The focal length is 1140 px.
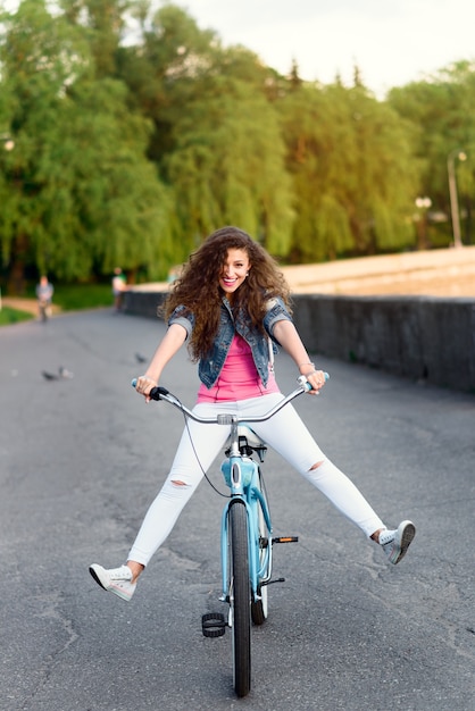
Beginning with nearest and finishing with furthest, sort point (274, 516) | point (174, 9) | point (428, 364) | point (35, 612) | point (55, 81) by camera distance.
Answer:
1. point (35, 612)
2. point (274, 516)
3. point (428, 364)
4. point (55, 81)
5. point (174, 9)

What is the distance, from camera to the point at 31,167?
50719 mm

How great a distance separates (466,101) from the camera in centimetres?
7625

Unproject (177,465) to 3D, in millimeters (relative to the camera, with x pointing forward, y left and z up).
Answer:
(4387, 229, -421)

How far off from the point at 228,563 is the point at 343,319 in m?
13.4

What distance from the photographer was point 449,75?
260ft

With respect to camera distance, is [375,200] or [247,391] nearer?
[247,391]

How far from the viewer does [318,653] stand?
4.16 metres

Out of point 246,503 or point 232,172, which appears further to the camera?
point 232,172

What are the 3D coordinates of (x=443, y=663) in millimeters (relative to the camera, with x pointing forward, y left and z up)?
(3939, -711, -1064)

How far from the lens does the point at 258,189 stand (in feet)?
170

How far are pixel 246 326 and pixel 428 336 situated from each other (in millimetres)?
9021

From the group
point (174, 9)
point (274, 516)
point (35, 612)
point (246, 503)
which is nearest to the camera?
point (246, 503)

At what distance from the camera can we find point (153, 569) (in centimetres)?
559

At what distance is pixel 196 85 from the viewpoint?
60750mm

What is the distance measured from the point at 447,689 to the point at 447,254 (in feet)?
175

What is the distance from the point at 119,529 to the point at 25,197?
149ft

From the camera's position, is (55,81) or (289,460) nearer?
(289,460)

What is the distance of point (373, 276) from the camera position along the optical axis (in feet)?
167

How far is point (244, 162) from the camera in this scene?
51031 mm

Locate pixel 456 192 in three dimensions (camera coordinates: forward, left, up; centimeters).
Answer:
(7544, -1444, 1077)

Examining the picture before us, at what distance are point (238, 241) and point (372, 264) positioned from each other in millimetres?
48977

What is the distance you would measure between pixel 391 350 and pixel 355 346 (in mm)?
2041
